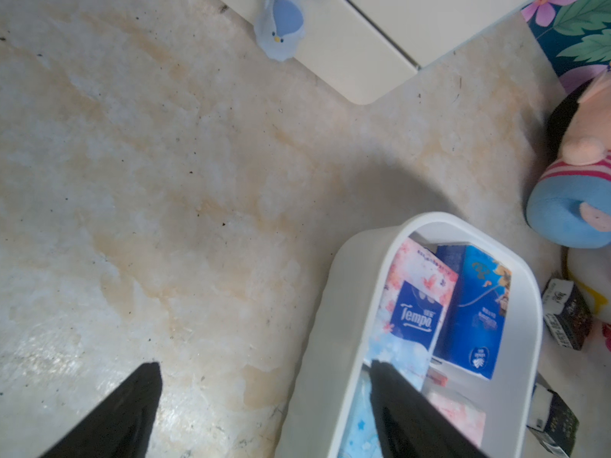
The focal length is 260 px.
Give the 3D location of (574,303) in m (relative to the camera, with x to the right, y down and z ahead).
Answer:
(0.297, 0.079, 0.330)

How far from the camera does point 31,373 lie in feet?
0.385

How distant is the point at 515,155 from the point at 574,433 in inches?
11.79

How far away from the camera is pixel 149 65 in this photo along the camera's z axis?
0.147 metres

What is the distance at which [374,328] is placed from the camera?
0.147 meters

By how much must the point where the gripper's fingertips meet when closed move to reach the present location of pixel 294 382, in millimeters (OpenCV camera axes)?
(4, 56, 97)

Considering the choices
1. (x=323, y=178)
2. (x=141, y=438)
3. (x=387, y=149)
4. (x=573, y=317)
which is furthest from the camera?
(x=573, y=317)

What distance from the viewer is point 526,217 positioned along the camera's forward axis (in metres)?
0.333

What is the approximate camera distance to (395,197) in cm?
23.9

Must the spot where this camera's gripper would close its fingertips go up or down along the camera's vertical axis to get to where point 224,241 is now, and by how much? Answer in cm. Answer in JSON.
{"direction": "up", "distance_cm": 4.3}

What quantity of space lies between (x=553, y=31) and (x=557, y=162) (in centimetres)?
17.6

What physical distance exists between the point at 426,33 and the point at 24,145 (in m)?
0.224

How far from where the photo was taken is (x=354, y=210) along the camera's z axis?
0.716ft

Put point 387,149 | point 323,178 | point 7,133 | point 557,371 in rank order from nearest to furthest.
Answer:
1. point 7,133
2. point 323,178
3. point 387,149
4. point 557,371

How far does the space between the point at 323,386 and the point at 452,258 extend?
0.115 metres

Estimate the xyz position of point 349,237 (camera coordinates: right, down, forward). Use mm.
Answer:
(34, 7, 216)

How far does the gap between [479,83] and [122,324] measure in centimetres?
38.4

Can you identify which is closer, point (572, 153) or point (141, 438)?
point (141, 438)

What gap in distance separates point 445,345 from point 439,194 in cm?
14.1

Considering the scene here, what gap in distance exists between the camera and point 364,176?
0.734 ft

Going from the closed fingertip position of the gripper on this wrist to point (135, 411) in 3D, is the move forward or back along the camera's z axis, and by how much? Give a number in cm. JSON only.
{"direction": "back", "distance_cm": 2.3}

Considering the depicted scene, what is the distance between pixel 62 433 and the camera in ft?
0.404

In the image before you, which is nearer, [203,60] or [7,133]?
[7,133]

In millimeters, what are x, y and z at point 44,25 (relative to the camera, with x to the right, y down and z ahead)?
(-143, -105, 122)

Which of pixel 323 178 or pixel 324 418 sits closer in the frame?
pixel 324 418

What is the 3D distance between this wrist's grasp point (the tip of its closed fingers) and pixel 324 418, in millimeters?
70

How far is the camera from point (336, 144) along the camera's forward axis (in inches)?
8.30
